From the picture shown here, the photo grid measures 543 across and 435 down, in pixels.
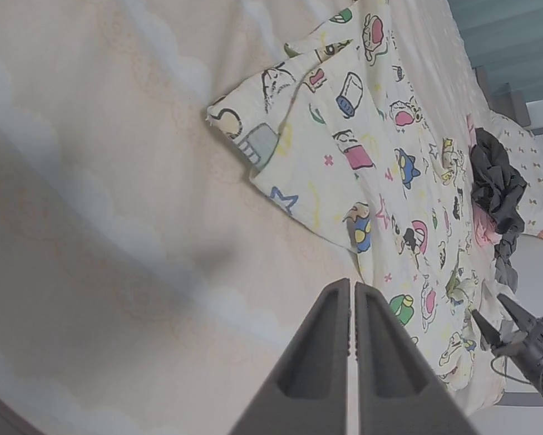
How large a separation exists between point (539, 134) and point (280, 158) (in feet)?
6.189

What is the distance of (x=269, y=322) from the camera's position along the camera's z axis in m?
0.176

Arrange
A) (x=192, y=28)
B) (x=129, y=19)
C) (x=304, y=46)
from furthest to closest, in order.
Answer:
1. (x=304, y=46)
2. (x=192, y=28)
3. (x=129, y=19)

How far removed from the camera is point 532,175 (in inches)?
42.19

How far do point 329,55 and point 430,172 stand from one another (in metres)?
0.280

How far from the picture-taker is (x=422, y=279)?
30.1 centimetres

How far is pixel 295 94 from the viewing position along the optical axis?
0.173 meters

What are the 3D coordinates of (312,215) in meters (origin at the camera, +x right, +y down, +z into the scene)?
(0.025, -0.001, 0.181)

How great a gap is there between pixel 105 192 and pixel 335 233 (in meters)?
0.139

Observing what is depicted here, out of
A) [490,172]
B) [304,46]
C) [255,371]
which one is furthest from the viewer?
[490,172]

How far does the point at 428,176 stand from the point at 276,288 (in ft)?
1.047

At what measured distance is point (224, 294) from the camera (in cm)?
15.6

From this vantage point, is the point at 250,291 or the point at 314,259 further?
the point at 314,259

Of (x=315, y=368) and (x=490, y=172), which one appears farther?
(x=490, y=172)

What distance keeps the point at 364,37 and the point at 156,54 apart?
211 mm

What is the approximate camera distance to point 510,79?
1.249 m

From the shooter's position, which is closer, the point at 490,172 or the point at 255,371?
the point at 255,371

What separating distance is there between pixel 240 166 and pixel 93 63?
0.089 m

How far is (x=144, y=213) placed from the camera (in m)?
0.129

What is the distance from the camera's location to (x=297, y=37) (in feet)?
0.650

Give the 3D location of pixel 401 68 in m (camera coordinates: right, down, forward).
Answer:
(0.174, -0.200, 0.331)

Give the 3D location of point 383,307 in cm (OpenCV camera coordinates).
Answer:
(3.1, 2.8, 8.3)

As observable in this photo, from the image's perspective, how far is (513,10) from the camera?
2.880 ft
